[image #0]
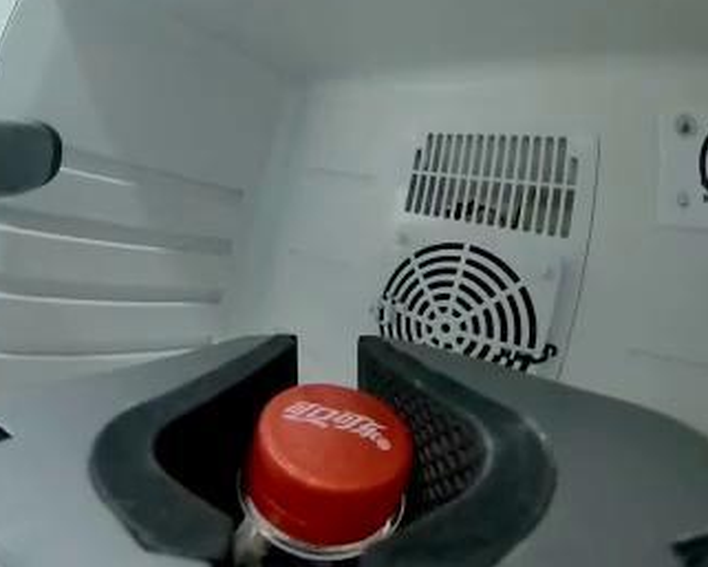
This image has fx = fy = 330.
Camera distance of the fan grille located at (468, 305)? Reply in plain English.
Measured from the camera, the fan grille located at (468, 305) is 18.1 centimetres away.
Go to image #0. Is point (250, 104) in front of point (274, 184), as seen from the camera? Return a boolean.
True
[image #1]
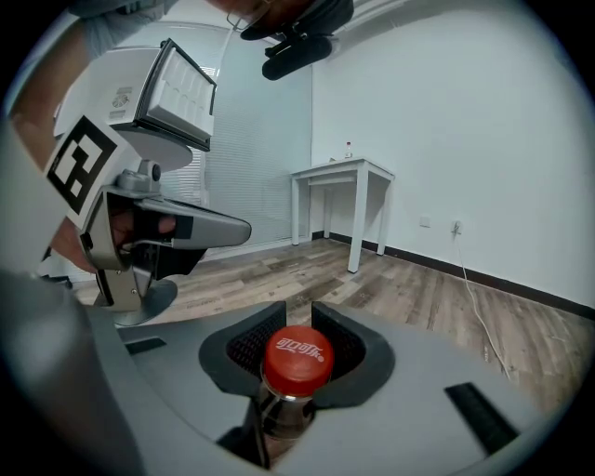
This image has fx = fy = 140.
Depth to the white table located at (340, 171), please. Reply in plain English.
From where the picture was taken, the white table located at (340, 171) is about 90.0 centimetres away.
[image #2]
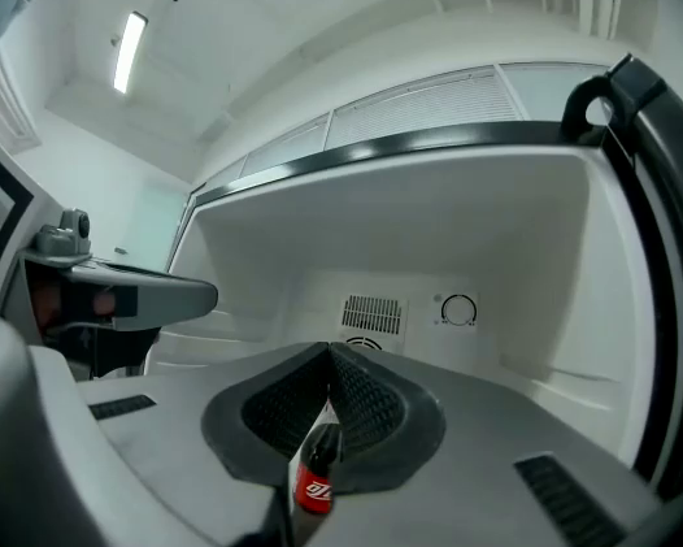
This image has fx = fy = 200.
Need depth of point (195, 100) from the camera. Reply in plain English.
Point (195, 100) has a depth from the camera of 181.1 centimetres.
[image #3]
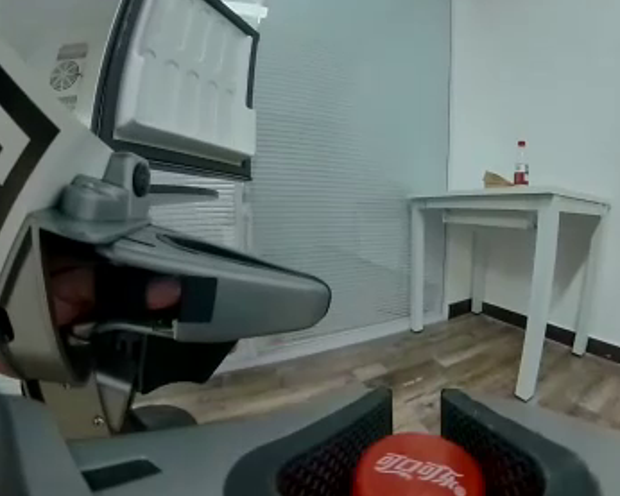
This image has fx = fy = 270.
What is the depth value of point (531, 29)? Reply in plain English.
Point (531, 29) has a depth from the camera of 90.5 centimetres.
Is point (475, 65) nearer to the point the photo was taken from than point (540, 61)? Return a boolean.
False
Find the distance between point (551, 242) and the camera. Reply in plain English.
The distance from the camera to point (551, 242) comes out to 57.8 centimetres.
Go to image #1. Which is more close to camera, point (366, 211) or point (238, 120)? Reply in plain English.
In the depth comparison of point (366, 211) and point (238, 120), the closer one is point (238, 120).
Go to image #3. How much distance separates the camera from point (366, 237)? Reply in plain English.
The camera depth at point (366, 237) is 131.0 centimetres.
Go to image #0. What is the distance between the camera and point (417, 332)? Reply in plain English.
The distance from the camera to point (417, 332) is 19.8 centimetres.
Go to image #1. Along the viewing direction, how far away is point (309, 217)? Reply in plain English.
Point (309, 217) lies at roughly 162.5 centimetres from the camera.
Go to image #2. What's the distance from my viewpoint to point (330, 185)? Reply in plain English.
From the look of it, point (330, 185) is 12.2 centimetres from the camera.
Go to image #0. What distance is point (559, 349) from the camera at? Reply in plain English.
Along the camera's viewing axis, point (559, 349) is 15.8 centimetres out.
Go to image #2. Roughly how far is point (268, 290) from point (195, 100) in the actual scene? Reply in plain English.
The 3D distance between point (268, 290) and point (195, 100) comes to 361.5 centimetres.
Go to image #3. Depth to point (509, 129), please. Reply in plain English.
From the look of it, point (509, 129) is 114.6 centimetres from the camera.
